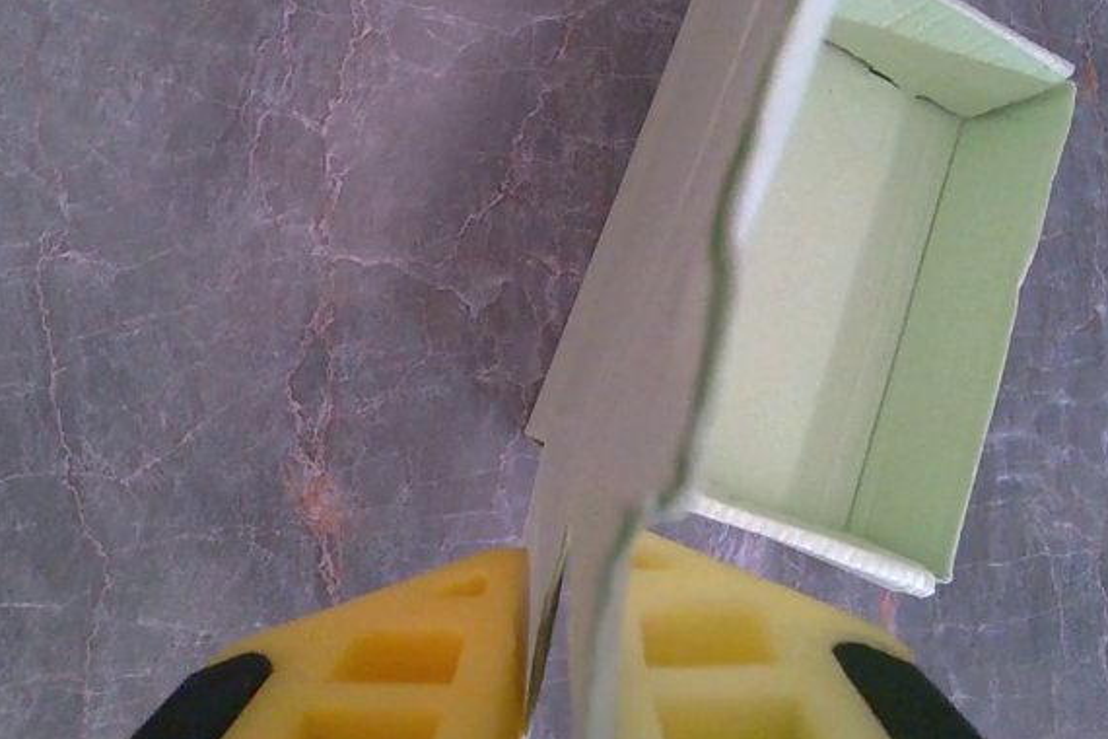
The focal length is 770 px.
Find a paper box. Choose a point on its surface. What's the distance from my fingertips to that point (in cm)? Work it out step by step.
Where the fingertips would meet: pixel (552, 561), depth ~ 9.4 cm
Paper box: pixel (778, 362), depth ~ 22.3 cm
Ahead = object depth - fingertip depth = 22.3 - 9.4 = 12.9 cm
Right of the fingertips ~ 6.8 cm
Down from the fingertips ~ -1.0 cm
Straight-line distance = sqrt(ahead**2 + right**2 + down**2) = sqrt(12.9**2 + 6.8**2 + (-1.0)**2) = 14.6 cm
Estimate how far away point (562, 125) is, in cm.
21.5
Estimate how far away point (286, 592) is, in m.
0.185
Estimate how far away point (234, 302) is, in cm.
18.9
